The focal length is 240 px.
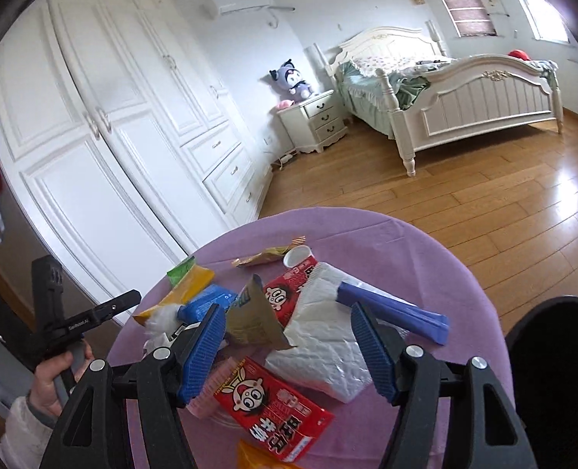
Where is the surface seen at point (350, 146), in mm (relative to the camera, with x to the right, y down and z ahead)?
(613, -893, 2225)

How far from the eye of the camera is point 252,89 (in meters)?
2.304

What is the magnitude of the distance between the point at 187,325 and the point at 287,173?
226.1 cm

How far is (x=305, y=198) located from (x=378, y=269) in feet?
5.031

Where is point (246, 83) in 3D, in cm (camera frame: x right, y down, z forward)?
(-47.2, -170.3, 224.1)

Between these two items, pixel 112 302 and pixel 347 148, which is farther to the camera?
pixel 347 148

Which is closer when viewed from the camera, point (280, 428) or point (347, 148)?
point (280, 428)

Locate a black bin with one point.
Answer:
(555, 393)

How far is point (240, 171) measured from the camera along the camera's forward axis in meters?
1.744

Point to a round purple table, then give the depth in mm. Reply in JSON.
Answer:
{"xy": [428, 259], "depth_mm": 199}

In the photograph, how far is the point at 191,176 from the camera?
1141 mm

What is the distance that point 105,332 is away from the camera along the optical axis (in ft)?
2.041

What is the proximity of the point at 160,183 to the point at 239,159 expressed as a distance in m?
0.960

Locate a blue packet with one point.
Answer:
[209,300]

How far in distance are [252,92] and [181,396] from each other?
9.268ft

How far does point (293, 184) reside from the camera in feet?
6.754

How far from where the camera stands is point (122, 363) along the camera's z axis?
27.9 cm

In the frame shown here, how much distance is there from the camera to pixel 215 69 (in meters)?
1.860

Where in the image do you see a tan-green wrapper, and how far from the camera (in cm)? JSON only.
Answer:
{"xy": [252, 317], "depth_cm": 15.5}

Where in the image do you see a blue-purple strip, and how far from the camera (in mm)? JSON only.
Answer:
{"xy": [393, 313], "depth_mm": 152}

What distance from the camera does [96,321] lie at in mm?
168

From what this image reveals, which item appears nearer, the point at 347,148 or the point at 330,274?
the point at 330,274
